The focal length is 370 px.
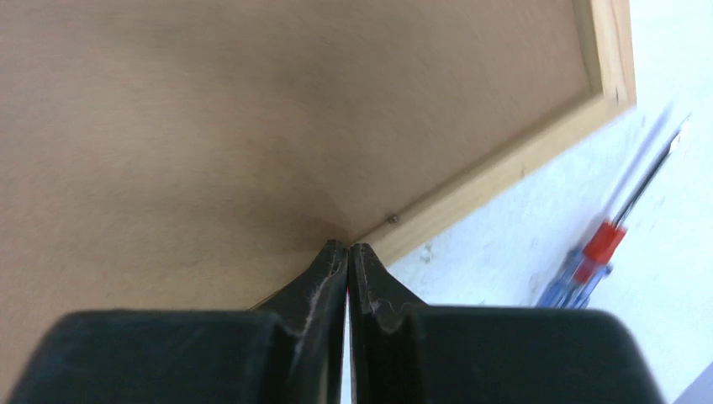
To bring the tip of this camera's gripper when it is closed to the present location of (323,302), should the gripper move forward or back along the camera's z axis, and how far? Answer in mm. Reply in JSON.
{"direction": "back", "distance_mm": 66}

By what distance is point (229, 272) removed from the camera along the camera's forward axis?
15.2cm

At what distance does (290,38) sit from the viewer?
4.56 inches

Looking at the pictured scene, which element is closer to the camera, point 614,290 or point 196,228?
point 196,228

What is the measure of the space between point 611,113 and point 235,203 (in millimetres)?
167

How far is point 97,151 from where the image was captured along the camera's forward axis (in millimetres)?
116

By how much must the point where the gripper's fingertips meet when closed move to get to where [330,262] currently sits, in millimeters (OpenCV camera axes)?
(-4, 1, -33)

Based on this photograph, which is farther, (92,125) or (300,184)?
(300,184)

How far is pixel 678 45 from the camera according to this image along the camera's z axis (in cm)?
16.3

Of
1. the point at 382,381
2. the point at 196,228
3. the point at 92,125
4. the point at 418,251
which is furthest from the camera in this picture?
the point at 418,251

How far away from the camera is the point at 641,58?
0.529 feet

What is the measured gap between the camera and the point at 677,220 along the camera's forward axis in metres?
0.225

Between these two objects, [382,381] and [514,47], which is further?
[514,47]

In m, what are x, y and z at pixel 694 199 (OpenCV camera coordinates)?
(0.207, -0.001, 0.219)

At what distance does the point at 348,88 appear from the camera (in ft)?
0.424

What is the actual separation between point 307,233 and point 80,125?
0.085 meters

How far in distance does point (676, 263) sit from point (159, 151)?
31.9cm

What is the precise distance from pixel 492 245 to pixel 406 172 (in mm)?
74

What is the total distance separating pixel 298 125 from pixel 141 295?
0.093 m

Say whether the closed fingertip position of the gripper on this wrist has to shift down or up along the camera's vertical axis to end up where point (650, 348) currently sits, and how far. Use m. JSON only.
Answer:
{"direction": "down", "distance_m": 0.104}

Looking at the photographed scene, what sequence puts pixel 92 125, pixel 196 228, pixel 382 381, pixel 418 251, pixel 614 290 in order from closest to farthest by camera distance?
pixel 382 381, pixel 92 125, pixel 196 228, pixel 418 251, pixel 614 290

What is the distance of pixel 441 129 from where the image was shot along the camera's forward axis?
147mm

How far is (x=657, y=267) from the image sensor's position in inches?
9.61

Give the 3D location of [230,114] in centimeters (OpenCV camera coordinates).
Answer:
(-4.1, -2.9, 12.2)

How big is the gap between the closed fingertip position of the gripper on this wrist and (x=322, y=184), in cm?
2.7

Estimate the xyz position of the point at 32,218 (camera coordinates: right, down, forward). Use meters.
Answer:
(-0.107, 0.006, 0.120)

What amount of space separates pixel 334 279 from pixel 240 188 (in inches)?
2.22
